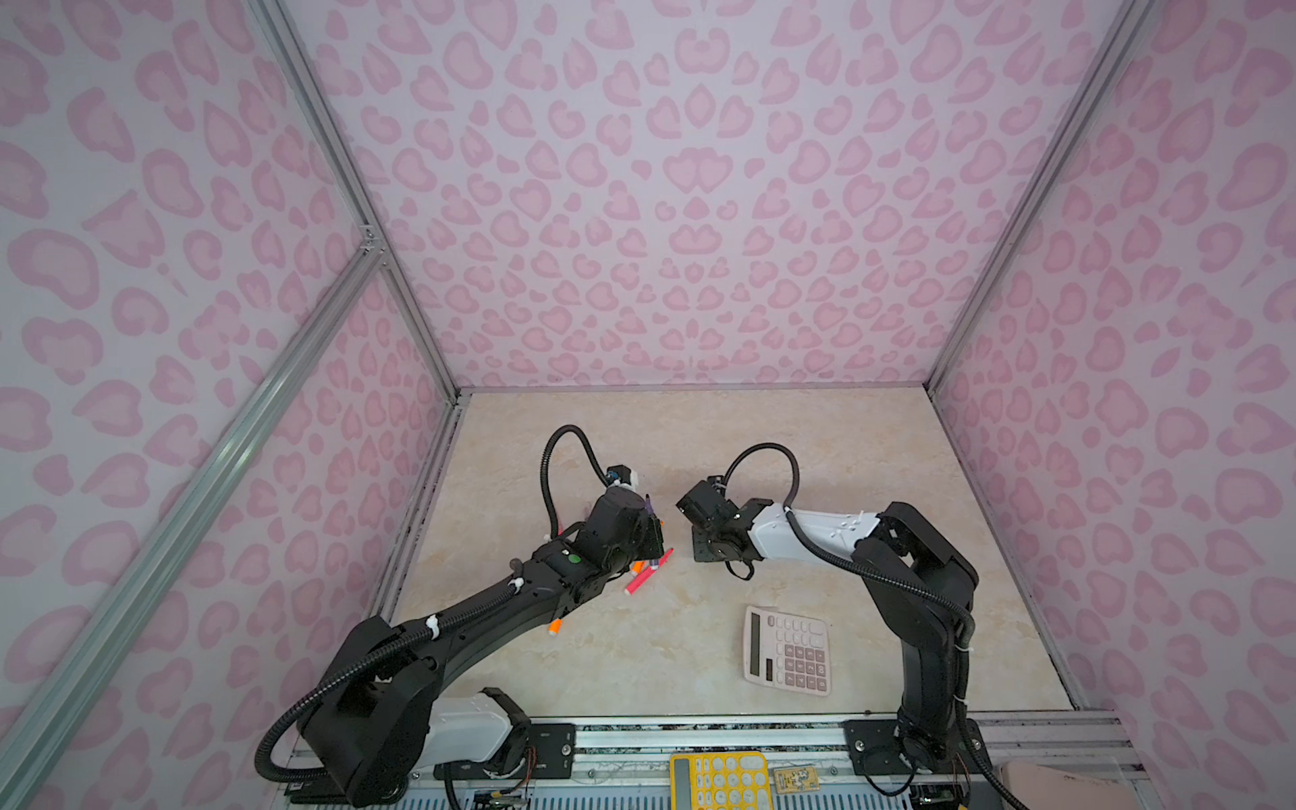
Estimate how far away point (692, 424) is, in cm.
116.4
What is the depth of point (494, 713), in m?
0.62
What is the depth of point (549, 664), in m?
0.83
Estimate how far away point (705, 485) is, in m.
0.77
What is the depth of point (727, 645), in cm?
85.0
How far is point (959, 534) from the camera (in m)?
0.98
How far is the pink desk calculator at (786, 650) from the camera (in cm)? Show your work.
Endpoints: (780, 687), (793, 614)
True span ~ 11.6 cm
Span in the image = sqrt((793 - 780)**2 + (687 - 614)**2) = 74 px
Focal length ~ 510 px
Distance = focal length * true span / span in the image = 510 * 11.6 / 74 = 79.9 cm
